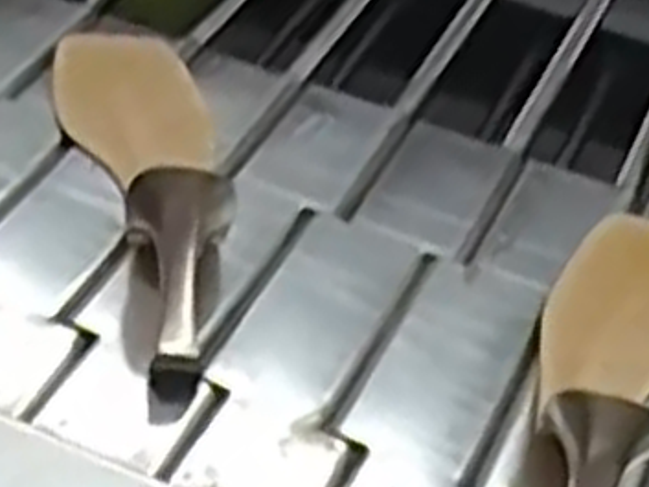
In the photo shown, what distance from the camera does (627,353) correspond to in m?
0.631

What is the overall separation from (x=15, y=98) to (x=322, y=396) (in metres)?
0.263

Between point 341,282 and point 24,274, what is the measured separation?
148 mm

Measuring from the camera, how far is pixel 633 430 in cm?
51.0

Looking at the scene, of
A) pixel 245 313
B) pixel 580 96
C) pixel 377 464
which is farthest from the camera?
pixel 580 96

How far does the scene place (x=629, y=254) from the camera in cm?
67.8

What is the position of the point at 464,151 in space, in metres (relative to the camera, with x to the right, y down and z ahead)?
(0.074, -0.049, 0.740)

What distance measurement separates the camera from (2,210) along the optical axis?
66.7 centimetres

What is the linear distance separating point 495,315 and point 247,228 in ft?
0.417

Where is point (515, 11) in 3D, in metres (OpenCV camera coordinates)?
(0.144, -0.175, 1.050)

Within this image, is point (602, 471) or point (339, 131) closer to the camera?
point (602, 471)

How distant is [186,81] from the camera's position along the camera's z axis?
75.8cm

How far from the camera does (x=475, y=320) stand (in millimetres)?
640

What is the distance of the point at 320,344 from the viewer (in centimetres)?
62.0

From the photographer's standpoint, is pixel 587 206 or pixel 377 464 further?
pixel 587 206

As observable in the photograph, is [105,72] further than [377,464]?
Yes

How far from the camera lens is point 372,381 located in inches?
23.86

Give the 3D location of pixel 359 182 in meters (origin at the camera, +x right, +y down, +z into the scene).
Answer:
(0.018, -0.031, 0.711)

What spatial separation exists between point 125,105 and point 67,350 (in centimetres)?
18.2

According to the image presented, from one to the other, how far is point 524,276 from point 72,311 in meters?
0.216

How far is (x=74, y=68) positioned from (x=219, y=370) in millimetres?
232

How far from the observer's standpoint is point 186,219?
59.1 centimetres

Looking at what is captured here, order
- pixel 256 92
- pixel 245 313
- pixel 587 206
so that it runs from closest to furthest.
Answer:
pixel 245 313
pixel 587 206
pixel 256 92
